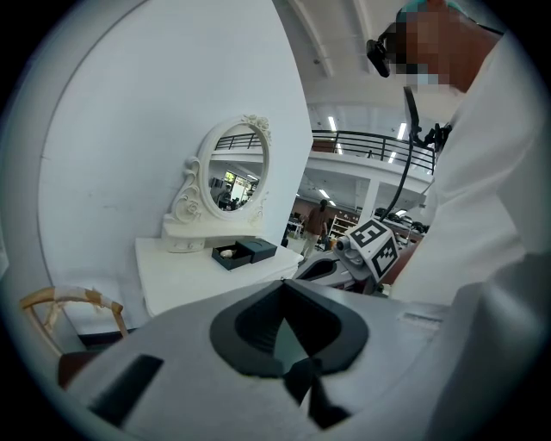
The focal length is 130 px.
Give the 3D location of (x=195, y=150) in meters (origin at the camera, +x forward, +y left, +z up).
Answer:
(0.567, 0.430, 0.364)

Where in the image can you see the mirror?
[239,177]

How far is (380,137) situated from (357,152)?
1009 mm

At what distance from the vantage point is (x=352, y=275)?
0.621 feet

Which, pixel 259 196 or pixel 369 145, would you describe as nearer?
pixel 259 196

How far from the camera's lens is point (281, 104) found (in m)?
0.926

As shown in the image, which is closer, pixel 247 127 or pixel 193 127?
pixel 193 127

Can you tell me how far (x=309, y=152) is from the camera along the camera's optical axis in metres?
1.638

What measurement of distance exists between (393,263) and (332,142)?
4538mm

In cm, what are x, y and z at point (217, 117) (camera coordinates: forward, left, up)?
(58.1, 34.1, 57.5)

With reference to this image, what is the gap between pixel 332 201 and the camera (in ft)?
19.314

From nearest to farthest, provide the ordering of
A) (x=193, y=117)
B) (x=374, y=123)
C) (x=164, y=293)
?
(x=164, y=293) < (x=193, y=117) < (x=374, y=123)

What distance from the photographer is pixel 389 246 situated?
16.5 cm

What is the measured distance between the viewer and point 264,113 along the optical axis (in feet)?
2.702

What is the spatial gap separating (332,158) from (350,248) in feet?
12.717

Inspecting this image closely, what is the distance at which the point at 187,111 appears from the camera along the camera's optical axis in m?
0.448

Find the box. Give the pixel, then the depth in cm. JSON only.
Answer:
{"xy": [226, 260], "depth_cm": 55.3}

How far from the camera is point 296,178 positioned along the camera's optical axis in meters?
1.563

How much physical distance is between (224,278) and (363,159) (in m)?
3.910
